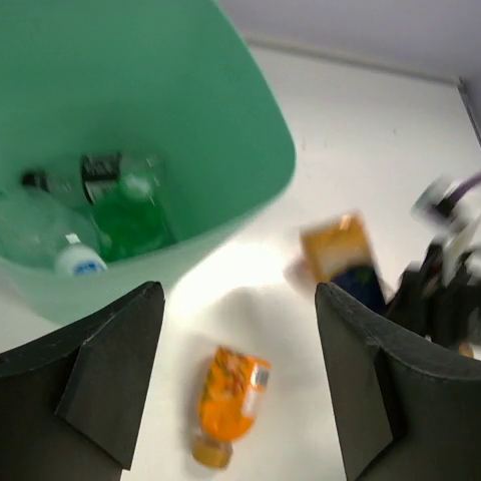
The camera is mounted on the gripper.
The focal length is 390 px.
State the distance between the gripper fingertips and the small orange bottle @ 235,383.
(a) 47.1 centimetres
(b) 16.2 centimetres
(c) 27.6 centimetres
(c) 27.6 centimetres

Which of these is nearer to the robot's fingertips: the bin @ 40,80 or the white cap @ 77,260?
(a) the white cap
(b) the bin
(a) the white cap

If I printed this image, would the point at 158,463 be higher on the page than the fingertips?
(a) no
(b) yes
(a) no

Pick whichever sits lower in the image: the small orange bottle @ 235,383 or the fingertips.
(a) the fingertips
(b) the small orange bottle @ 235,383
(b) the small orange bottle @ 235,383

